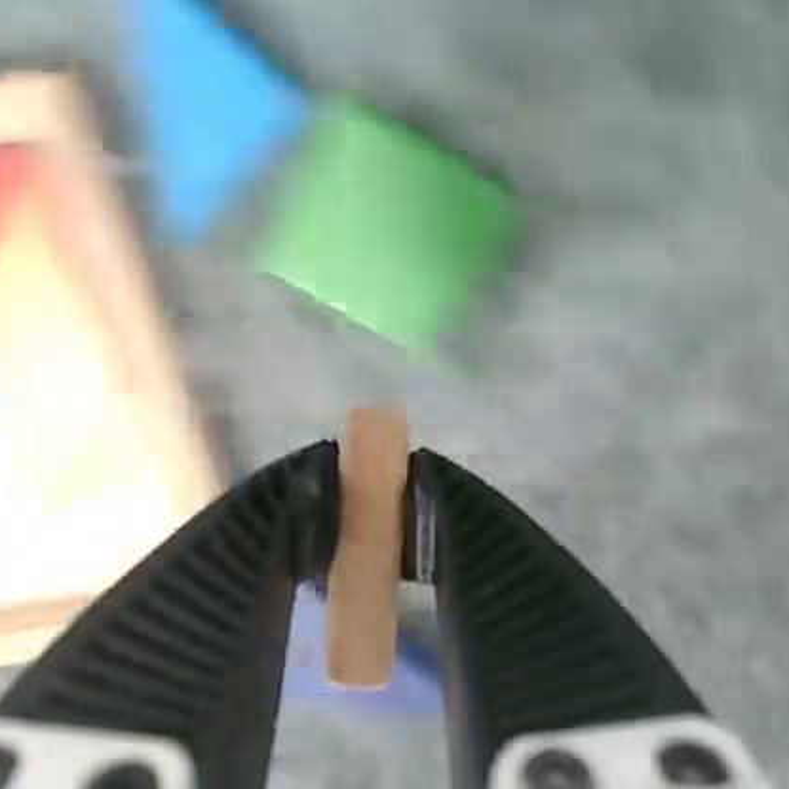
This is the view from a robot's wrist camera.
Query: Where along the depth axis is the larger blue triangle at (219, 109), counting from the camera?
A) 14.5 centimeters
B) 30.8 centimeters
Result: A)
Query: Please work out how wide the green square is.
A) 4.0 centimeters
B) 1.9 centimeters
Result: A)
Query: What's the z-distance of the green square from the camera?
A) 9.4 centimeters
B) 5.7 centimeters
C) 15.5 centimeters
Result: C)
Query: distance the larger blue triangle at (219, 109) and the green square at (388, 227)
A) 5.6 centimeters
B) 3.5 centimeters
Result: B)
